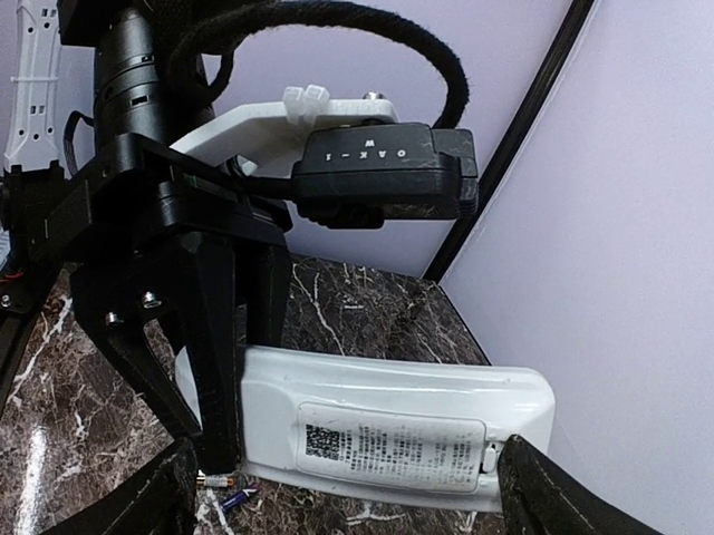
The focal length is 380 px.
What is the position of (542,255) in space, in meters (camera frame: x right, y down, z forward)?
(0.357, -0.023, 0.635)

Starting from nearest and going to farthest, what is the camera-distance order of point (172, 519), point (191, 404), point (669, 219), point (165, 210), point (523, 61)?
1. point (172, 519)
2. point (165, 210)
3. point (191, 404)
4. point (669, 219)
5. point (523, 61)

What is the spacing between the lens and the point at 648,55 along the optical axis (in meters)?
0.447

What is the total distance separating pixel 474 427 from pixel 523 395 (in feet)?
0.057

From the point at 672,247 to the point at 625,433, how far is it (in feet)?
0.911

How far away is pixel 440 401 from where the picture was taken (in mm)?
102

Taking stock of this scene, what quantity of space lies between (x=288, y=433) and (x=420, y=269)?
79.5 centimetres

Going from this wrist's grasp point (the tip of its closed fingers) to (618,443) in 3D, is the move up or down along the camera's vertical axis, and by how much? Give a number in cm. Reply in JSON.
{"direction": "down", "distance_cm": 20.4}

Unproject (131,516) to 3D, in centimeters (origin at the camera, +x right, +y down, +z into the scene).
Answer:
(-4.4, 5.0, 5.8)

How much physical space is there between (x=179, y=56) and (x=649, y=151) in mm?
652

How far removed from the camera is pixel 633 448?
0.399m

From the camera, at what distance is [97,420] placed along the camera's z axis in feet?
0.963

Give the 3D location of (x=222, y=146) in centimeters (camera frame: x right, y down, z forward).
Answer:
(-4.1, -4.0, 11.7)

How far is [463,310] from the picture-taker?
0.794 meters

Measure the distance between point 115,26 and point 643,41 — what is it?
772 millimetres

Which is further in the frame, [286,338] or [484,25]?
[484,25]

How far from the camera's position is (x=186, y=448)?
88mm

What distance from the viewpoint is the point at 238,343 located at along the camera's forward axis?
125 mm

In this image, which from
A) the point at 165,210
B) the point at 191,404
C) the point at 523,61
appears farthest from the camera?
the point at 523,61

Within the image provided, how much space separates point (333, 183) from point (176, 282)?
0.175 feet

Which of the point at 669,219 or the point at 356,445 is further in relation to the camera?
the point at 669,219

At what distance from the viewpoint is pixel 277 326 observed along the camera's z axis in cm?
14.4

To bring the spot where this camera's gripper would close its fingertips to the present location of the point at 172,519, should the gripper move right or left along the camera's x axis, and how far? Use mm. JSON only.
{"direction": "left", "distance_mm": 45}

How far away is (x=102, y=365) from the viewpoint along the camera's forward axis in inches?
13.56

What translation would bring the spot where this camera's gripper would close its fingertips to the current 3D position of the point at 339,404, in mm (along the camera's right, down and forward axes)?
(-2, -12, 15)

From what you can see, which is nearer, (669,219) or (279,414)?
(279,414)

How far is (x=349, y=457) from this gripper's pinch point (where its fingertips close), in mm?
13
